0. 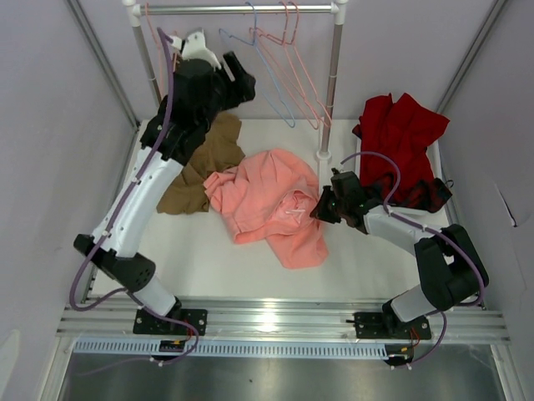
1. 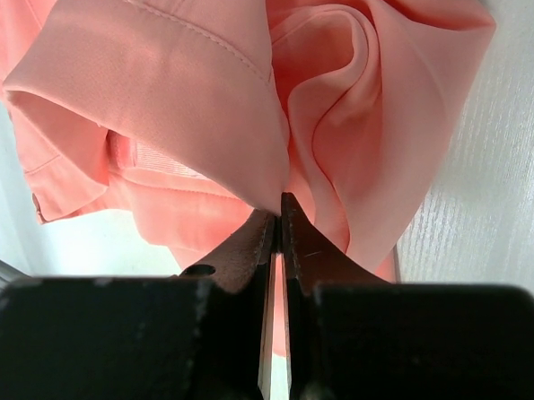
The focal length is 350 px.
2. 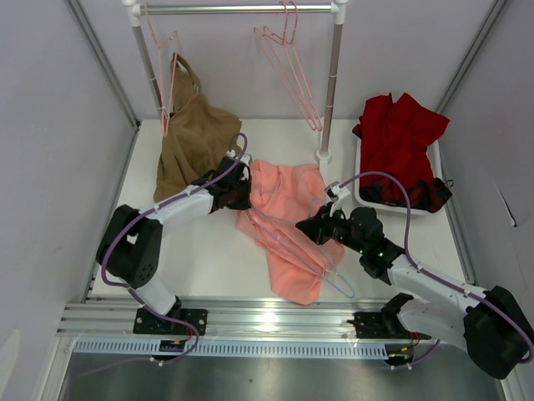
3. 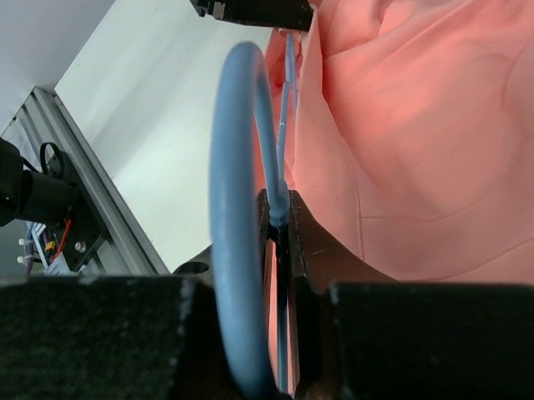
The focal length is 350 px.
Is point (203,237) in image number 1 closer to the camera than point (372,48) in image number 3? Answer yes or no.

yes

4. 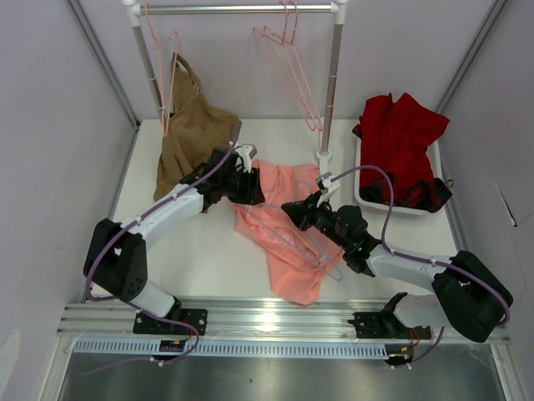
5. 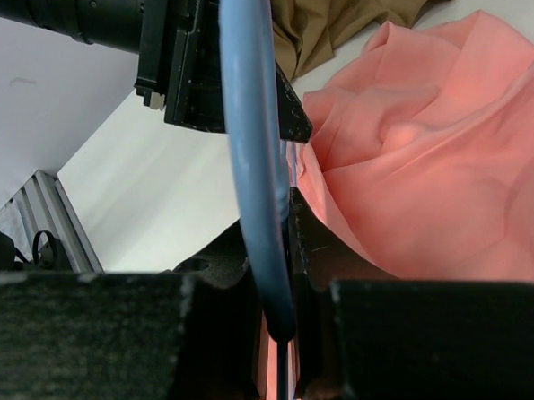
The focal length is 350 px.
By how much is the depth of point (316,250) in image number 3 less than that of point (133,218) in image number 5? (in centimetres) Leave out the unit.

41.4

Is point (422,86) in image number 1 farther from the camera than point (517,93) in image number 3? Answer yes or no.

no

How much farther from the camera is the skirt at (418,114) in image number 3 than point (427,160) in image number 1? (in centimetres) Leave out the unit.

11.9

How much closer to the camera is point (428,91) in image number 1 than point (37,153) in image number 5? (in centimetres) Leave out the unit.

51.4

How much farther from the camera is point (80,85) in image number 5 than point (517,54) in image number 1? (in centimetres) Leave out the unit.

51.5

